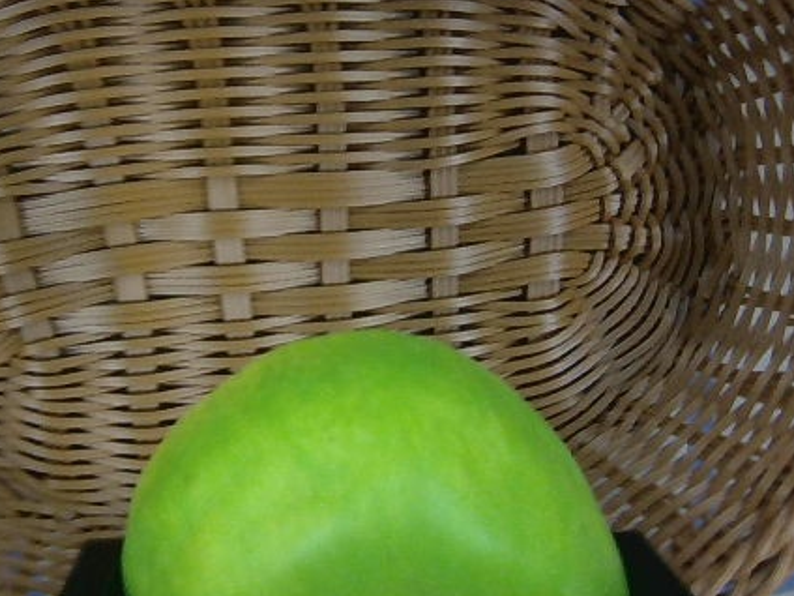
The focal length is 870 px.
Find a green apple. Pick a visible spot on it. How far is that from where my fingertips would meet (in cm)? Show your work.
Where the fingertips would meet: pixel (359, 567), depth ≈ 16.0 cm
Green apple: pixel (373, 535), depth ≈ 12.5 cm
Forward = object depth - fingertip depth = 12.5 - 16.0 = -3.5 cm
Right of the fingertips ≈ -0.1 cm
Down from the fingertips ≈ -1.7 cm
Total distance = sqrt(forward^2 + right^2 + down^2) = sqrt((-3.5)^2 + (-0.1)^2 + (-1.7)^2) = 3.9 cm
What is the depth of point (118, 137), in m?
0.25
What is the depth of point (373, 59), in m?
0.26
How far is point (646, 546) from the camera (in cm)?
14.0
